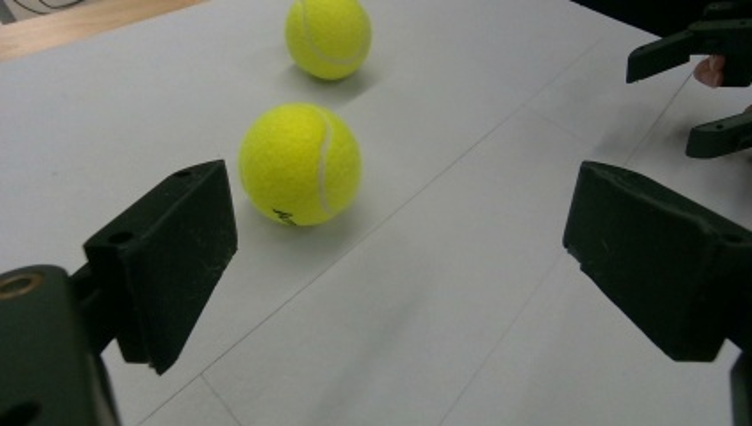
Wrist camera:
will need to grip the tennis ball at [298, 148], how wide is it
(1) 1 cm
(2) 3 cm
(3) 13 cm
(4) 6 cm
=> 4
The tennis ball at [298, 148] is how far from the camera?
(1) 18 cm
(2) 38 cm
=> 1
